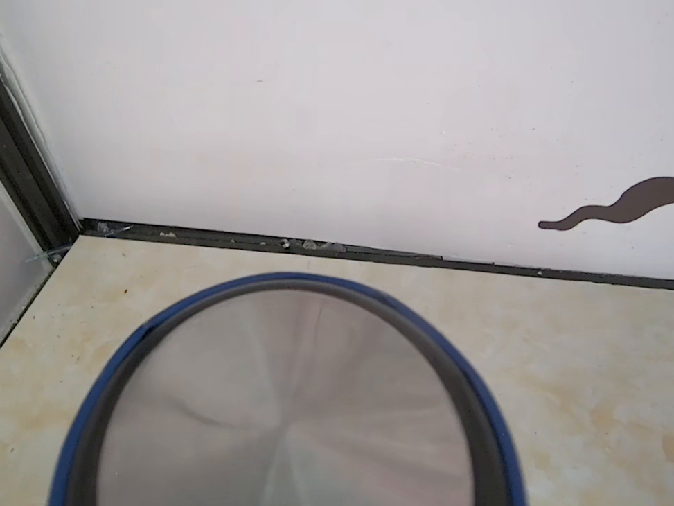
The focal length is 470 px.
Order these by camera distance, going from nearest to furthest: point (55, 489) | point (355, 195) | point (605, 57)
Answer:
point (55, 489) → point (605, 57) → point (355, 195)

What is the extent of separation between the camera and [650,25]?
0.962ft

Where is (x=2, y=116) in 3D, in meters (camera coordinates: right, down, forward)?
(-0.287, -0.109, 0.358)

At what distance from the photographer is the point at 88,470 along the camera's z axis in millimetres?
67

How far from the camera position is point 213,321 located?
0.08m

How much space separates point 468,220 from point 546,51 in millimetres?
135

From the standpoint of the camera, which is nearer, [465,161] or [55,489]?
[55,489]

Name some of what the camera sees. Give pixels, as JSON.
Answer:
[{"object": "upright blue thermos", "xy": [285, 455]}]

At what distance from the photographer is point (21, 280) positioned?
42.7 centimetres

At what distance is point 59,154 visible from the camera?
40.9 cm

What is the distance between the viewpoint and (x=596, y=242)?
1.305ft

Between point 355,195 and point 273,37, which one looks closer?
point 273,37

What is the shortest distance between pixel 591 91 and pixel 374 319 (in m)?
0.31

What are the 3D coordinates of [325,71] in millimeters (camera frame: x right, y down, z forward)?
(-10, -123, 329)

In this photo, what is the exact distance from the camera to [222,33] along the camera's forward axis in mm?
317

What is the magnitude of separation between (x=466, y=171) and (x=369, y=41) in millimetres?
123

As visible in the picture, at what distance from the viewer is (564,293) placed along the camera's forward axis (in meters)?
0.38

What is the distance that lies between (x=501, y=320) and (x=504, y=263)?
0.07 meters
